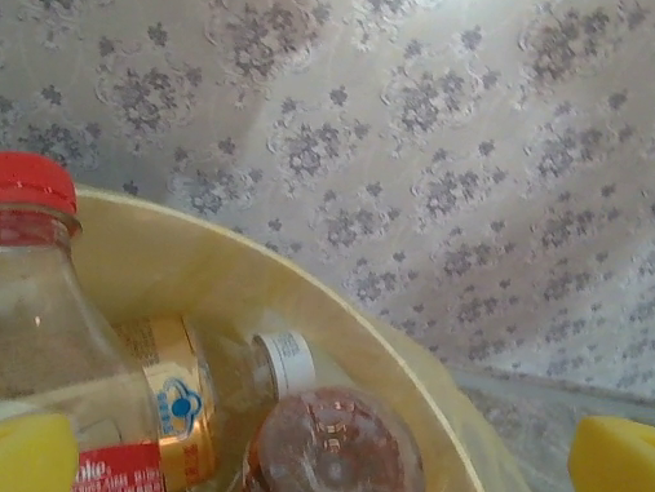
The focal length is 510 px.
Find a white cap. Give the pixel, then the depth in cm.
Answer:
(291, 363), 19.9 cm

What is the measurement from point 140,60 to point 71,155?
0.099m

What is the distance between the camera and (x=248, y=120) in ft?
1.127

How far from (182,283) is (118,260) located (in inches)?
1.04

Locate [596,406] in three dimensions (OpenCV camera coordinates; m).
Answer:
(0.343, 0.205, 0.648)

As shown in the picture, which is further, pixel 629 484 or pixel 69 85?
pixel 69 85

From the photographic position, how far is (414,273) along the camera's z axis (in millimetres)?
474

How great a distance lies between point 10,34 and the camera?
0.292 meters

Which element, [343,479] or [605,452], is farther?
[343,479]

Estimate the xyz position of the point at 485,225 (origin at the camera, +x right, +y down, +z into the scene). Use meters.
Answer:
(0.132, -0.017, 0.429)

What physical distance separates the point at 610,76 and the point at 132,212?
1.007ft

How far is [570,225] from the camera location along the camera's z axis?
432mm

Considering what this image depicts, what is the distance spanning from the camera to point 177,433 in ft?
0.525

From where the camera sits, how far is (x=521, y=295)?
506 millimetres

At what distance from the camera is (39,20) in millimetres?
286

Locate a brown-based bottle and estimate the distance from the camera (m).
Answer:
[327, 461], 0.157 m

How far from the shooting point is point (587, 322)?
548mm

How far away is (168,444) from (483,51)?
11.00 inches

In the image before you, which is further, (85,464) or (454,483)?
(454,483)
